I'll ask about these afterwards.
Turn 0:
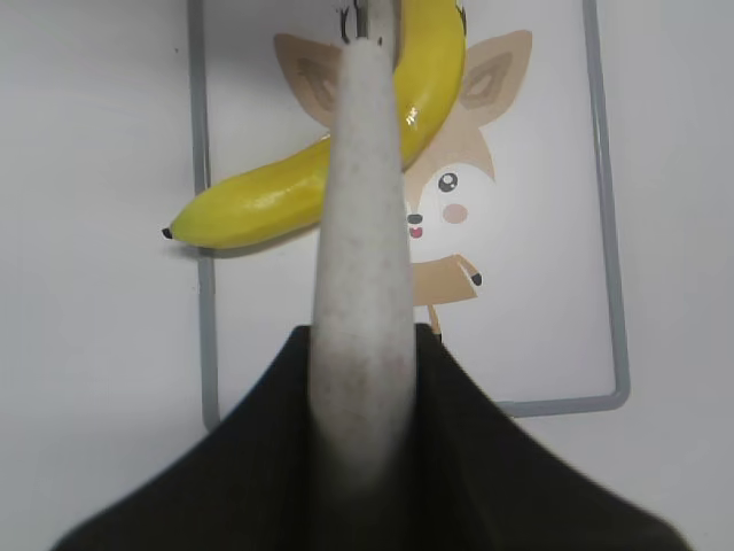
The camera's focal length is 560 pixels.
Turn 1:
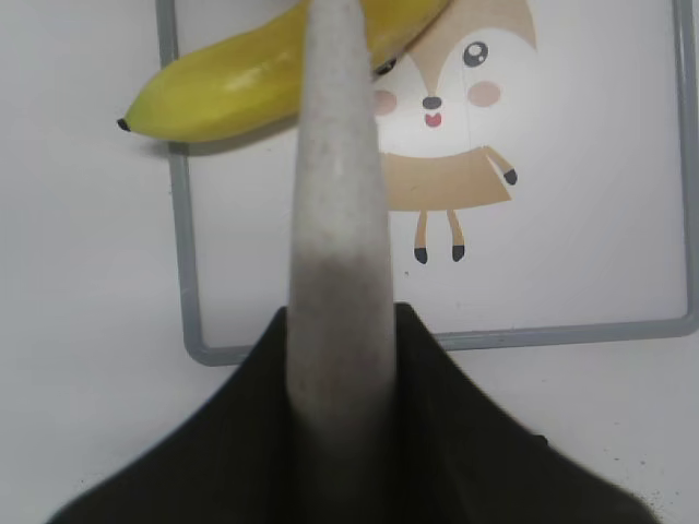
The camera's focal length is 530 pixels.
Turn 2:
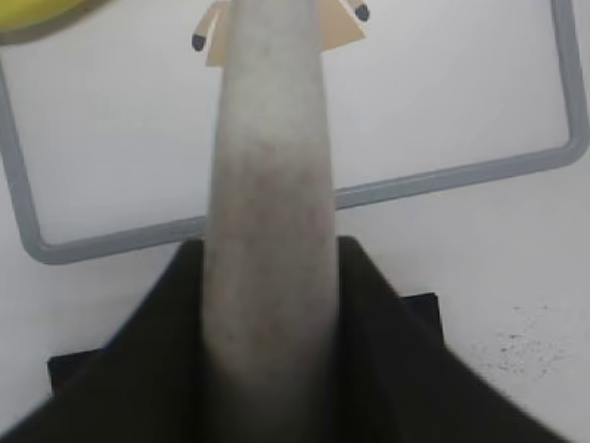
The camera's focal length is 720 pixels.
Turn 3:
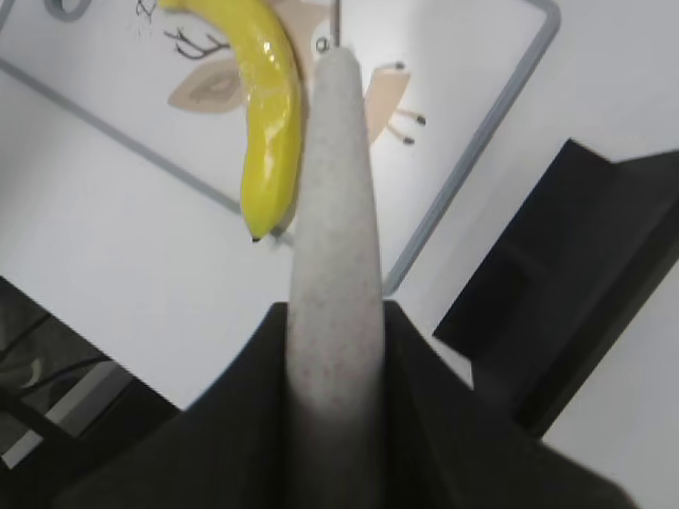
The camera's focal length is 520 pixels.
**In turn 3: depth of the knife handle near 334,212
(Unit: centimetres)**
10.5 cm

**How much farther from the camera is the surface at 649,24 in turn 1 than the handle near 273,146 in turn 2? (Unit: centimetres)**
12.2 cm

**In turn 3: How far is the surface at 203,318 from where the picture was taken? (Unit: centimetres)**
38.8 cm

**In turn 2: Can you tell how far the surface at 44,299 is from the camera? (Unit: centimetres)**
28.9 cm

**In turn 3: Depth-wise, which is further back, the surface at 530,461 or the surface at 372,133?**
the surface at 372,133

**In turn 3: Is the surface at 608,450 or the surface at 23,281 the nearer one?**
the surface at 608,450

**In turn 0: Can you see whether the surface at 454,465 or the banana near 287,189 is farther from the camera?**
the banana near 287,189

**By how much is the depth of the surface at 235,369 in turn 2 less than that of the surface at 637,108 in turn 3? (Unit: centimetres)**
22.2 cm

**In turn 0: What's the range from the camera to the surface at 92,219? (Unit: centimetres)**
28.8 cm

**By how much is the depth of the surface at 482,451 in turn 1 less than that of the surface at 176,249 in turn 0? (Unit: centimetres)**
22.2 cm

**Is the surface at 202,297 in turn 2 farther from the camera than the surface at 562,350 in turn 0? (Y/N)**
N

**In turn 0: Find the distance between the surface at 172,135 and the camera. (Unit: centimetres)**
29.3 cm

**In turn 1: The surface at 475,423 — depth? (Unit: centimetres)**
7.6 cm

